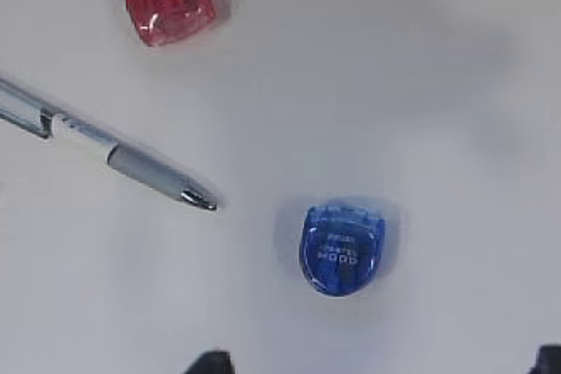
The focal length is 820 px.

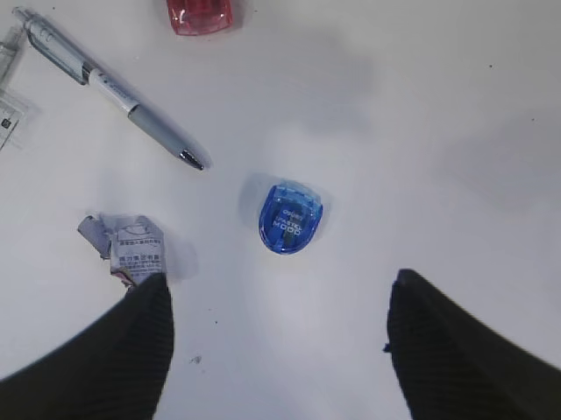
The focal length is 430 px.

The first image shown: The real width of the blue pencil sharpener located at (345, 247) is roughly 4.1 cm.
